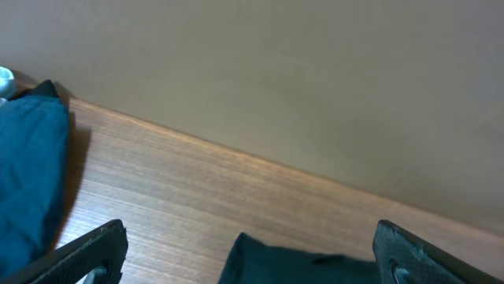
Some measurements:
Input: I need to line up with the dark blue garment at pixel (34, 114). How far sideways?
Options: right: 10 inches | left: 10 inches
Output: left: 10 inches
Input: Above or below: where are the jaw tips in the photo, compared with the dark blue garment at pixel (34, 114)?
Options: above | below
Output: below
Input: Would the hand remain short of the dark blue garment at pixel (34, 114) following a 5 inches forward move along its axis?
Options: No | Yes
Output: Yes
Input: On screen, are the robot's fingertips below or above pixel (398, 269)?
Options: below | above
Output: above
